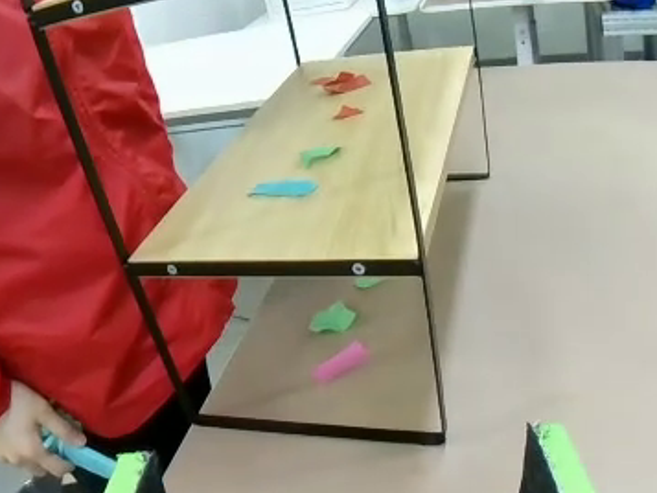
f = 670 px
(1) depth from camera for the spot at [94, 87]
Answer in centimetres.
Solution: Depth: 66.6 cm.
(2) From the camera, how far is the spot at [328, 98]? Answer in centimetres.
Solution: 61.8 cm from the camera.
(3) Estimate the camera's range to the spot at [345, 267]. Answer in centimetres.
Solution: The spot at [345, 267] sits about 38.8 cm away.
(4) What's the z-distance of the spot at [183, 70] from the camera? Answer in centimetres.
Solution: Roughly 146.2 cm from the viewpoint.
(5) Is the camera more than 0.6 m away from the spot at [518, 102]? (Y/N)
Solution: Y.
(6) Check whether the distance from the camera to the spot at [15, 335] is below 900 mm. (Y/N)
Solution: Y.
